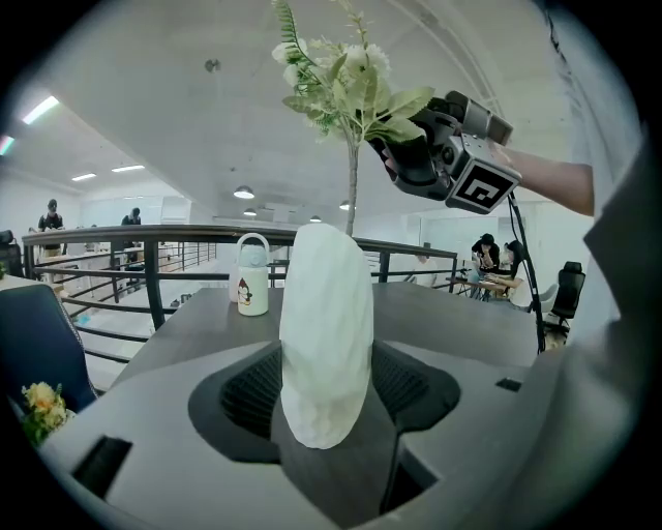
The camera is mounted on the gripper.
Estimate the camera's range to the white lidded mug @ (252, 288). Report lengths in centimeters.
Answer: 37.2 cm.
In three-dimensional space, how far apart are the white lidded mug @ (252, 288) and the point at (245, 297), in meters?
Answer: 0.032 m.
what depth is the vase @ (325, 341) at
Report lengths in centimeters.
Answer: 8.5 cm.
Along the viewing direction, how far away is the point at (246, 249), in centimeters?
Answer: 37.2 cm.
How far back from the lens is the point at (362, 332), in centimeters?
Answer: 9.4 cm.
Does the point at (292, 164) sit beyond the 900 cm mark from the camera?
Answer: No.
